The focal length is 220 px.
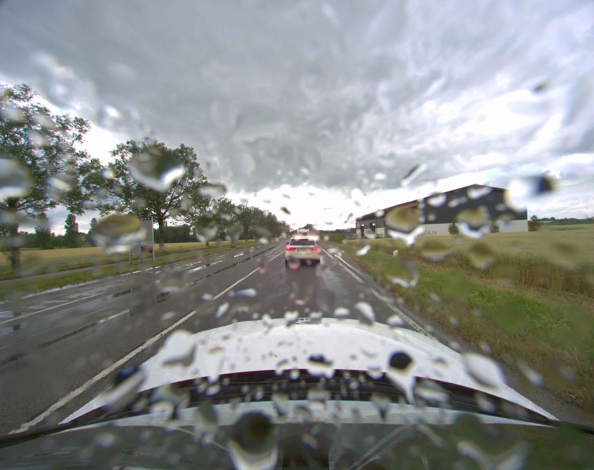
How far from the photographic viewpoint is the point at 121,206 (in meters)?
25.7

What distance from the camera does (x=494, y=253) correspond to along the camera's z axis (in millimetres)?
8553

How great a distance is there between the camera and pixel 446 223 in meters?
45.5

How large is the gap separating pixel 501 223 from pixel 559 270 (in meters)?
51.5

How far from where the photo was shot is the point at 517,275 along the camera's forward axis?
7.47 meters

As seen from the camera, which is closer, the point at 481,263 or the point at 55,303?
the point at 55,303

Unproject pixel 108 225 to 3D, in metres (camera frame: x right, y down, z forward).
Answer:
(-20.06, -0.82, 23.11)

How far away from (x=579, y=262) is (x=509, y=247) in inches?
174

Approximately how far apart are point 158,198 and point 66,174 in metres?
9.68

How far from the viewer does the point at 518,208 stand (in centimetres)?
4530

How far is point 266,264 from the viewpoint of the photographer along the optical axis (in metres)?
11.8

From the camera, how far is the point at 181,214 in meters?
29.5

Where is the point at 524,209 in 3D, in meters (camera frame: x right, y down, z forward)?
(45.50, -4.81, 45.32)

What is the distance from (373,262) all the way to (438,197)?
44048 mm

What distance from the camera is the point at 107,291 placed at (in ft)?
24.0

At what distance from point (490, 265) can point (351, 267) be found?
524cm

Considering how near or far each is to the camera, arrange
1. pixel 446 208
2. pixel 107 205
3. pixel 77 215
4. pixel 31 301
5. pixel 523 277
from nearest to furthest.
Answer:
1. pixel 31 301
2. pixel 523 277
3. pixel 77 215
4. pixel 107 205
5. pixel 446 208

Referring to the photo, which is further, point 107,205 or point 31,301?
point 107,205

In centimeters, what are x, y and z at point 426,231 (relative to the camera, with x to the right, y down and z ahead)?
(2568, -48, 4560)

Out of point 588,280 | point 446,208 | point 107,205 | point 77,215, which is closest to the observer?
point 588,280

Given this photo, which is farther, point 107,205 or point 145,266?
point 107,205

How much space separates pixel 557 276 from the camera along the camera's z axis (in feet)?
20.4

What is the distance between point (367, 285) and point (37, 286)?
507 inches
